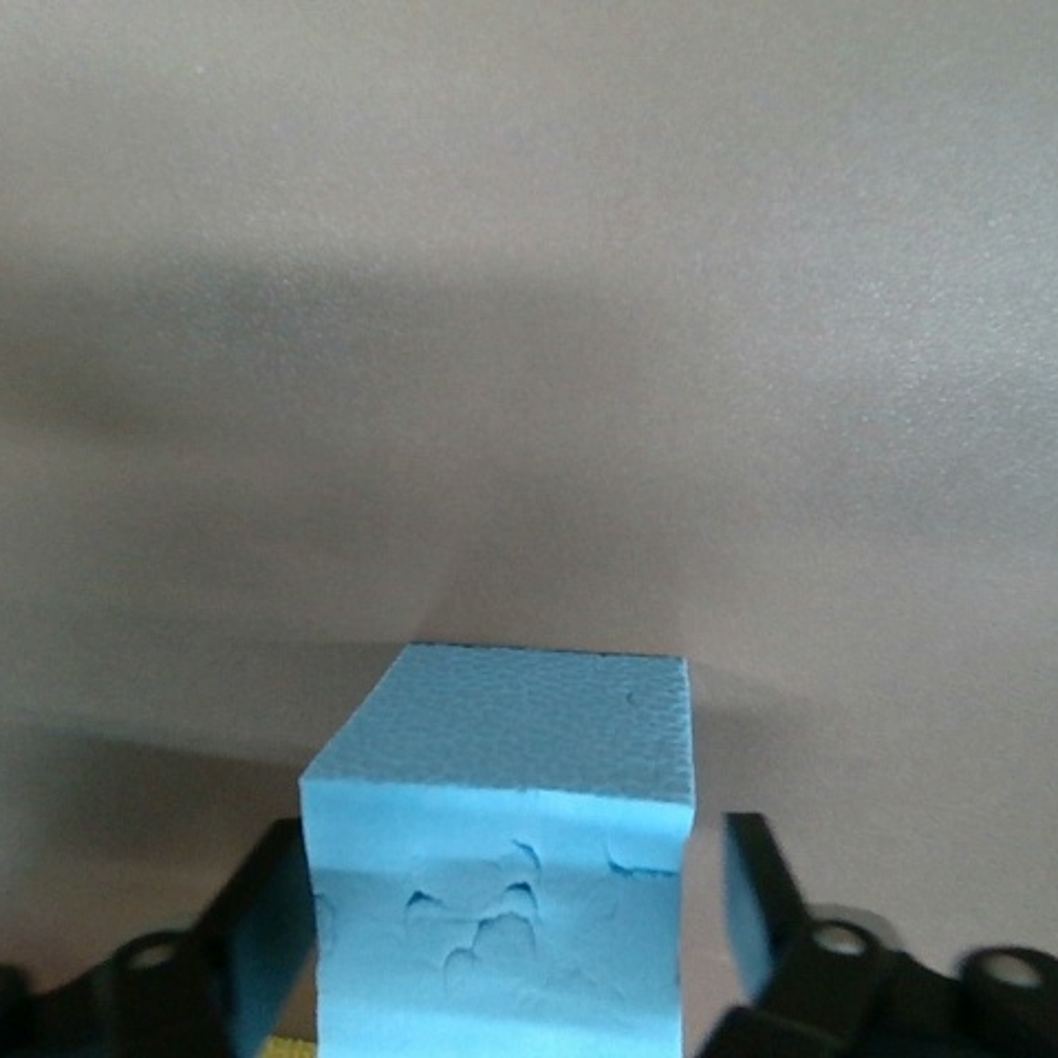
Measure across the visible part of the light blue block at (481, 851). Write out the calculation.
True span ~ 5.6 cm
Edge pixels: (309, 851), (682, 851)
Span in the image = 682 - 309 = 373 px
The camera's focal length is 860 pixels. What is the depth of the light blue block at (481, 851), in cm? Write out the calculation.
Depth = focal length * true span / span in the image = 860 * 5.6 / 373 = 12.9 cm
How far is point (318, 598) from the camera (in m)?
0.182
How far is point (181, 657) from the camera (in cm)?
18.8
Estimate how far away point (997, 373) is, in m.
0.159
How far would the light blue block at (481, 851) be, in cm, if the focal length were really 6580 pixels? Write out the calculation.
Depth = focal length * true span / span in the image = 6580 * 5.6 / 373 = 98.8 cm
